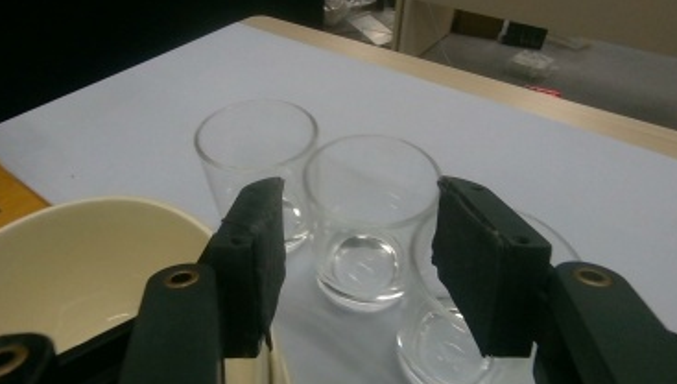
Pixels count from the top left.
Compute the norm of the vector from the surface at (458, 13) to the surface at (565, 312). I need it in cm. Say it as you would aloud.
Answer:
two hundred forty-four centimetres
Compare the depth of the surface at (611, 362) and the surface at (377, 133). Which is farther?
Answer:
the surface at (377, 133)
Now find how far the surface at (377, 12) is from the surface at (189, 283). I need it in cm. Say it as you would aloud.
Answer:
two hundred forty-seven centimetres
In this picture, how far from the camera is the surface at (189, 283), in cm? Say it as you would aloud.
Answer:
seven centimetres
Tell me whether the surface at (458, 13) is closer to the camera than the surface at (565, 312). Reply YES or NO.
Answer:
NO
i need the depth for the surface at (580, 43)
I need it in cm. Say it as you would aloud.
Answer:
two hundred twenty centimetres
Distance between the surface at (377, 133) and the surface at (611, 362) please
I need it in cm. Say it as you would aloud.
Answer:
thirty-four centimetres
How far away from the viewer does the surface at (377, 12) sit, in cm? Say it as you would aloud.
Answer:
two hundred twenty-nine centimetres
